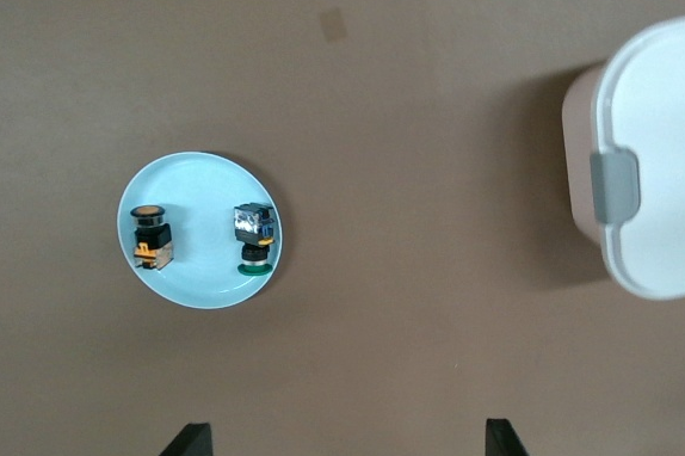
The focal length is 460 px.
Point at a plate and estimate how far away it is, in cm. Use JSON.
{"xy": [198, 186], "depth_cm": 52.6}
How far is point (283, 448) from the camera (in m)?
0.638
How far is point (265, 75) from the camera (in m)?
0.495
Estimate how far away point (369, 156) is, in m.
0.524
